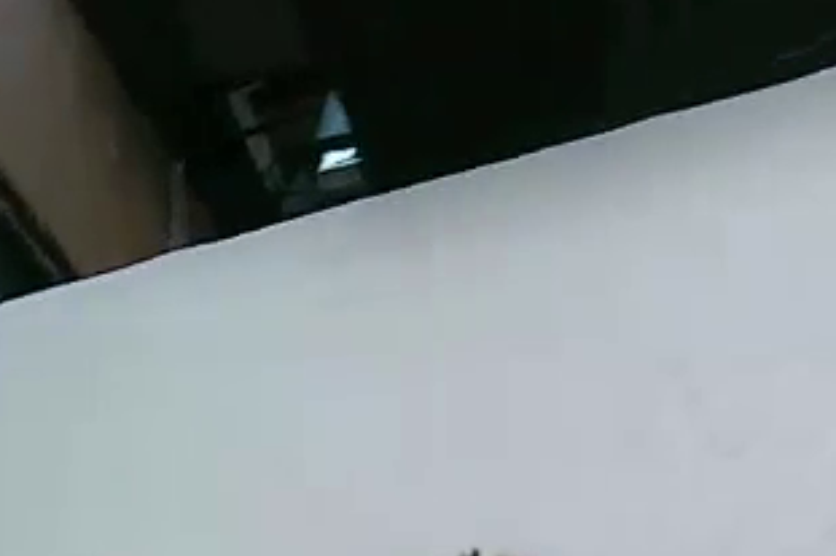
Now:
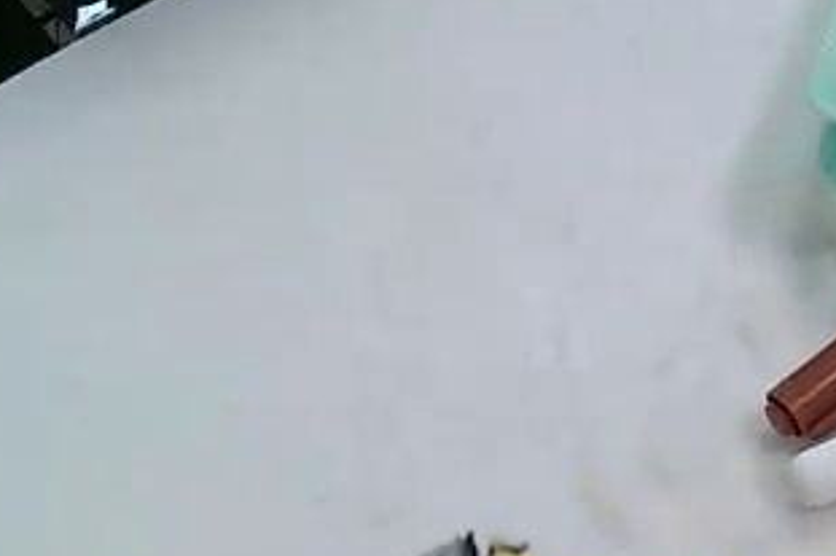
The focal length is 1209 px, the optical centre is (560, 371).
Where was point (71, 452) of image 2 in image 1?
[306, 540]
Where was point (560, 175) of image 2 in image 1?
[743, 407]
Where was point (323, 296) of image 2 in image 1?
[532, 461]
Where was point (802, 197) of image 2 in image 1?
out of view
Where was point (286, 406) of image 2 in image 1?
[489, 543]
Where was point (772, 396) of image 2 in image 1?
out of view
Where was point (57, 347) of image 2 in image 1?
[306, 453]
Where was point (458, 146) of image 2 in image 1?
[662, 364]
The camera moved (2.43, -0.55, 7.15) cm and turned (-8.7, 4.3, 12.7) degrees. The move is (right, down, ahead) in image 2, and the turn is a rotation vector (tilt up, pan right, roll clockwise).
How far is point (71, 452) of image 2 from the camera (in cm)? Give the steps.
Match in image 1: (306, 540)
Lens distortion: small
Corrected for the turn = (306, 540) rotated by (8.7, -4.3, -12.7) degrees = (238, 420)
Shift in x = 238 - 71 = 167 px
Pixels from centre = 238 - 560 = -322 px
Depth = (focal length × move right - pixels from centre × move ahead) / shift = (1209 × 2.43 - (-322) × 7.15) / 167 = (2937.87 - (-2302.3)) / 167 = 5240.17 / 167 = 31.4 cm
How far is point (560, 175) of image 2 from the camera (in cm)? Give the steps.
Match in image 1: (743, 407)
Lens distortion: small
Corrected for the turn = (743, 407) rotated by (8.7, -4.3, -12.7) degrees = (636, 193)
Shift in x = 636 - 560 = 76 px
Pixels from centre = 636 - 560 = 76 px
Depth = (focal length × move right - pixels from centre × move ahead) / shift = (1209 × 2.43 - 76 × 7.15) / 76 = (2937.87 - 543.4) / 76 = 2394.47 / 76 = 31.5 cm
